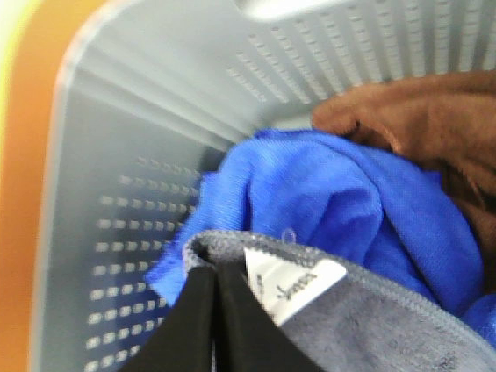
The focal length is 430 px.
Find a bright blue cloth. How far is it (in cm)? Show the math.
Pixel: (354, 201)
Edge pixels: (192, 215), (469, 227)
Apparent span = sqrt((469 - 192)^2 + (227 - 215)^2) = 277 px
Real span ≈ 13.2 cm
Distance from the camera = focal length * real span / apparent span = 430 * 13.2 / 277 = 20.5 cm
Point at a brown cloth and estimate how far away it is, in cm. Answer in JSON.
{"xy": [434, 120], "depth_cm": 22.2}
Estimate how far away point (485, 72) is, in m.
0.218
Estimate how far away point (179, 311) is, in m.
0.092
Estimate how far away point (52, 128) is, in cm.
16.3
